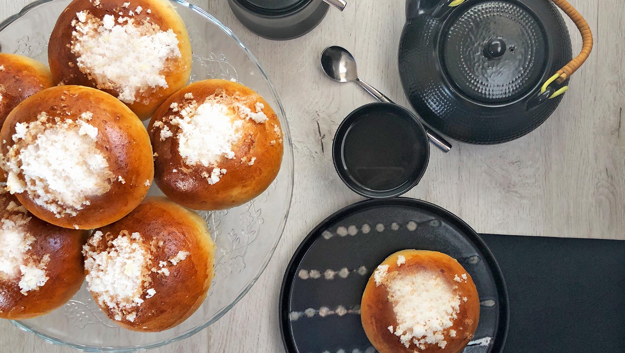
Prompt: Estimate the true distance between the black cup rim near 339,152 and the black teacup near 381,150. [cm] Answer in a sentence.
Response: The black cup rim near 339,152 and the black teacup near 381,150 sit about 3.6 cm from each other.

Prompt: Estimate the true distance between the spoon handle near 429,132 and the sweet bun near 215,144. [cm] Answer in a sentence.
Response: The spoon handle near 429,132 and the sweet bun near 215,144 sit about 19.6 cm from each other.

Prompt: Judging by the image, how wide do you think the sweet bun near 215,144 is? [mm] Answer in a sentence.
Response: To fit around the sweet bun near 215,144, the fingers should spread 85 mm.

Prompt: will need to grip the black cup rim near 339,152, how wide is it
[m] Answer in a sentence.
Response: Measured across, the black cup rim near 339,152 comes to 0.081 m.

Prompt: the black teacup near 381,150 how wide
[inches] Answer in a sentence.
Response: The black teacup near 381,150 is roughly 3.2 in across.

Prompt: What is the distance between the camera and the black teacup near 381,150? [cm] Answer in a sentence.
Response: Measured from the camera, the black teacup near 381,150 is 43.1 cm away.

